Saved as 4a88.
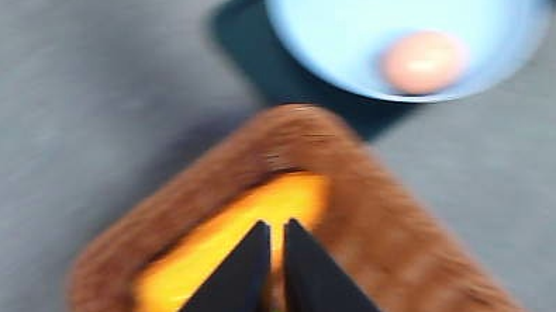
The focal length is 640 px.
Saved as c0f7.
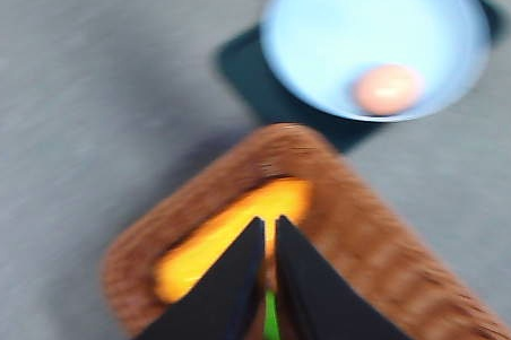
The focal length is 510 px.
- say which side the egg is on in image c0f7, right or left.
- right
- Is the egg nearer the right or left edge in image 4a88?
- right
